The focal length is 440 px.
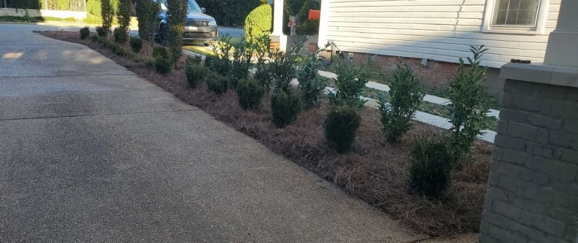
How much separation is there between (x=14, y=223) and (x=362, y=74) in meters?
4.25

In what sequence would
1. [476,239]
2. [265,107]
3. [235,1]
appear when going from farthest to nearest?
[235,1] → [265,107] → [476,239]

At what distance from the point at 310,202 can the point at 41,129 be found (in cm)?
378

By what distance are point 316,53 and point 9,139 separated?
4348 mm

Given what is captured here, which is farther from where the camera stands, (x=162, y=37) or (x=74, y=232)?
(x=162, y=37)

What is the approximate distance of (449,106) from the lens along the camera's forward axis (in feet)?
15.1

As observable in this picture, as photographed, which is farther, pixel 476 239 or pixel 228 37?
pixel 228 37

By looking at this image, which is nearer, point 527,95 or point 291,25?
point 527,95

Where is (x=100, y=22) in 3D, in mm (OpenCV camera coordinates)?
(-12806, -6702, 29844)

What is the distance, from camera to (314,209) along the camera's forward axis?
3705mm

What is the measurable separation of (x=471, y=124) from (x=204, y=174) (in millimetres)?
2710

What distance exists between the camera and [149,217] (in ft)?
11.1

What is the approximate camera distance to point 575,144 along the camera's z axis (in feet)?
8.28

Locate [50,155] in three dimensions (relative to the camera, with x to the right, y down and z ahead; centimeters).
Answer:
(-250, 36, 461)

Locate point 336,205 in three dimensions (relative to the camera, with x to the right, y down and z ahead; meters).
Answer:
(0.41, 0.73, 3.82)

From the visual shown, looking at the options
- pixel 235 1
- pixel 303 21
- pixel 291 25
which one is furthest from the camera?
pixel 235 1

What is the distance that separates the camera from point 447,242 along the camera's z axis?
3283 mm

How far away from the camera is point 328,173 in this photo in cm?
448

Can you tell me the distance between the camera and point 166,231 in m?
3.18

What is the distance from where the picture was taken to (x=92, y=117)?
6238 millimetres

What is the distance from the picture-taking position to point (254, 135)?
19.2 feet

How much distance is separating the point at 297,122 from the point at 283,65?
1.40m

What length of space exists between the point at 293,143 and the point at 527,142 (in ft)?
9.65
